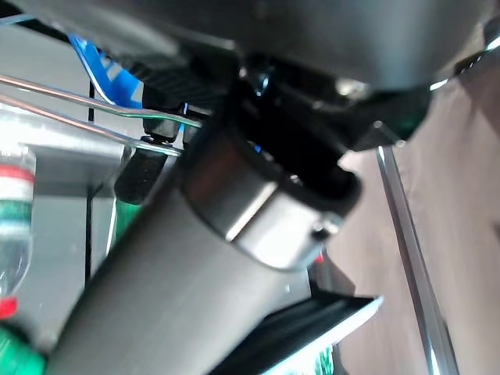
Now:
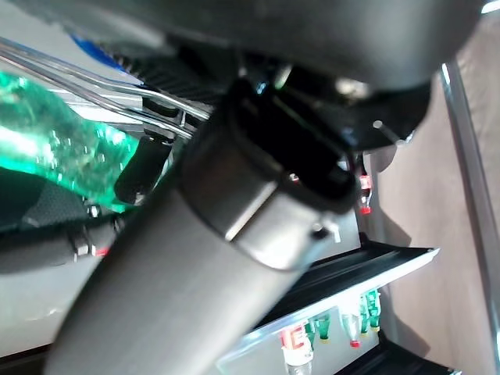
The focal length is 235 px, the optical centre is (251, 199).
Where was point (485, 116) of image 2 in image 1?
[412, 178]
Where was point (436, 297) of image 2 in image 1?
[380, 347]
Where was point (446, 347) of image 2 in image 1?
out of view
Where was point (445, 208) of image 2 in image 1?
[383, 257]
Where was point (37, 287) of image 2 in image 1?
out of view
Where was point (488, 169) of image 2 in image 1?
[417, 223]
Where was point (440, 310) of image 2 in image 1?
[384, 361]
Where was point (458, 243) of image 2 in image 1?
[397, 291]
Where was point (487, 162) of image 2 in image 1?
[415, 217]
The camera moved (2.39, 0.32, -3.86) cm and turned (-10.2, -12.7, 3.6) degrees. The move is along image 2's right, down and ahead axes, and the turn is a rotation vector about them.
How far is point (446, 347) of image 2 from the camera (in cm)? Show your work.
Same point in image 1: out of view, so can't triangulate
Estimated depth ~ 96.3 cm
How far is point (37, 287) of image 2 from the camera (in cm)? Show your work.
Same point in image 1: out of view, so can't triangulate
Estimated depth ~ 50.5 cm
